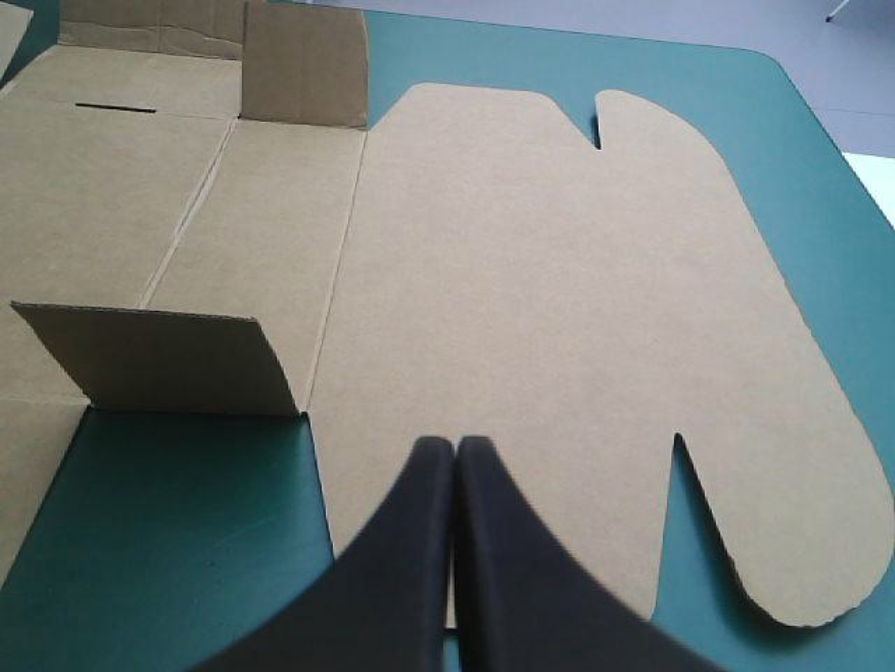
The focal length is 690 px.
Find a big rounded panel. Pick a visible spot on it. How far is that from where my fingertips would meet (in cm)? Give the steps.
Where the fingertips would meet: at (453, 485), depth ~ 12.2 cm
Big rounded panel: at (588, 280), depth ~ 42.9 cm
Forward = object depth - fingertip depth = 42.9 - 12.2 = 30.7 cm
Right of the fingertips ~ 8.7 cm
Down from the fingertips ~ -4.6 cm
Total distance = sqrt(forward**2 + right**2 + down**2) = sqrt(30.7**2 + 8.7**2 + (-4.6)**2) = 32.2 cm
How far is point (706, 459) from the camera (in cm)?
33.9
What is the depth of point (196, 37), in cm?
56.4
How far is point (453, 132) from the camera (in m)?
0.540
